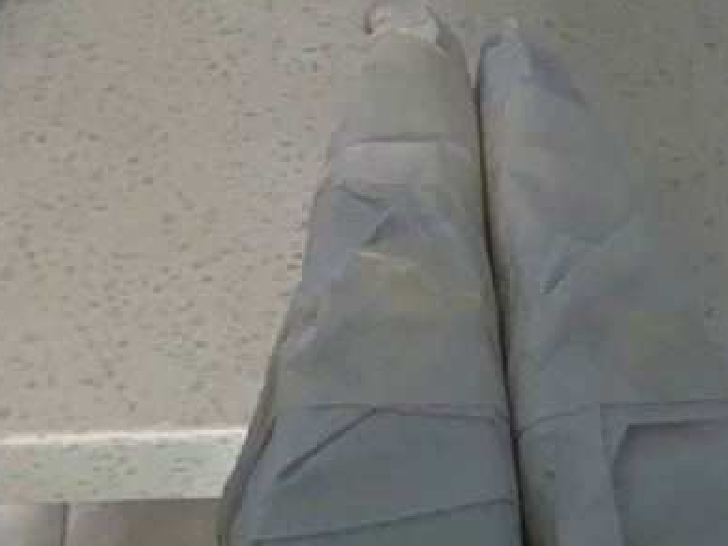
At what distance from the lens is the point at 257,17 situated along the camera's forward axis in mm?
354

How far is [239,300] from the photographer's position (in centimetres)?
30.1

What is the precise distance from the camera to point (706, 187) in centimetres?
31.4

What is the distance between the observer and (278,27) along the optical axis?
35.1 cm

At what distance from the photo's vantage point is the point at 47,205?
31.8 centimetres

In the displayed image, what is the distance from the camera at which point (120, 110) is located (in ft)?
1.102

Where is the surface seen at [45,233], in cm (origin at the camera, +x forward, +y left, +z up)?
(31.3, 8.3, 1.0)

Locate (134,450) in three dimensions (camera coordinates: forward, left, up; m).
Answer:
(0.287, 0.054, -0.041)

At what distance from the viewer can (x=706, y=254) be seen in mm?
304

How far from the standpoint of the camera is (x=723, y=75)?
0.335 metres

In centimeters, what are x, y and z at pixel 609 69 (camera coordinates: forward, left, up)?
(33.8, -6.9, 5.7)

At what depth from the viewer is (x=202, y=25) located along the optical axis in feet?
1.156
